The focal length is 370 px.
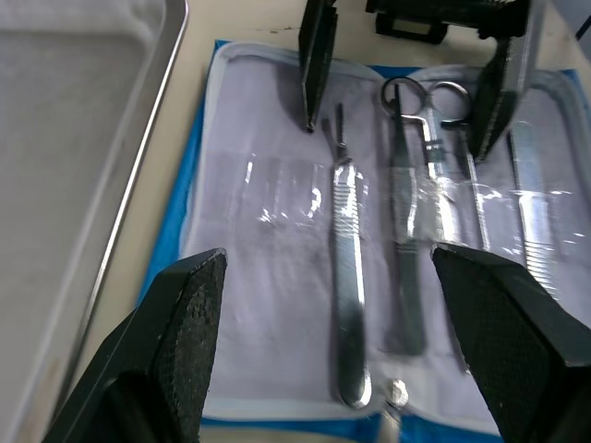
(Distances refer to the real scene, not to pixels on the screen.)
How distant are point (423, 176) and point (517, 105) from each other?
52 millimetres

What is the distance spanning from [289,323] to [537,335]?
0.291 feet

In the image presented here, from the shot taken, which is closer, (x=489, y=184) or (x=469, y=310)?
(x=469, y=310)

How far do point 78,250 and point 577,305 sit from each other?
0.682 feet

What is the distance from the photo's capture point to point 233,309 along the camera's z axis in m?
0.14

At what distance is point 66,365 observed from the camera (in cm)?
14.1

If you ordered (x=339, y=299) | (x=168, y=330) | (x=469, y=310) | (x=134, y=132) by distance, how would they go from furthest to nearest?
(x=134, y=132), (x=339, y=299), (x=469, y=310), (x=168, y=330)

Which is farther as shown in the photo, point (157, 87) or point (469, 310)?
point (157, 87)

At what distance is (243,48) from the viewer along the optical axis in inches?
7.71

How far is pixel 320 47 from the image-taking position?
17.0 centimetres

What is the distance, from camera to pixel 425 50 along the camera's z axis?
19.8 cm

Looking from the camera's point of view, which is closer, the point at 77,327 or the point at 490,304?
the point at 490,304

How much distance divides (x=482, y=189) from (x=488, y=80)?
53 mm

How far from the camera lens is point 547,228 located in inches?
5.83

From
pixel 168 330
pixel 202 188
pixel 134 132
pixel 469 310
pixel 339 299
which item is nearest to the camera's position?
pixel 168 330

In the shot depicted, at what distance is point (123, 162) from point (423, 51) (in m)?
0.17

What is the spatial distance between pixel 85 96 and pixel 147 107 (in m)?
0.04

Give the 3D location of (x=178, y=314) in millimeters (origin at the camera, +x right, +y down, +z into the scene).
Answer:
(-21, 17, 66)

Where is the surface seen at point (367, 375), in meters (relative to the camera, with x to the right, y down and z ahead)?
(0.026, 0.055, 0.128)

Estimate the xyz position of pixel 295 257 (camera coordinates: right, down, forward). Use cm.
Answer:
(0.0, 1.5, 14.6)

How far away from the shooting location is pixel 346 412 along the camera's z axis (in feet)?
0.41

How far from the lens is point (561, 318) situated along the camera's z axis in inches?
2.43

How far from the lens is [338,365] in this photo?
0.13m
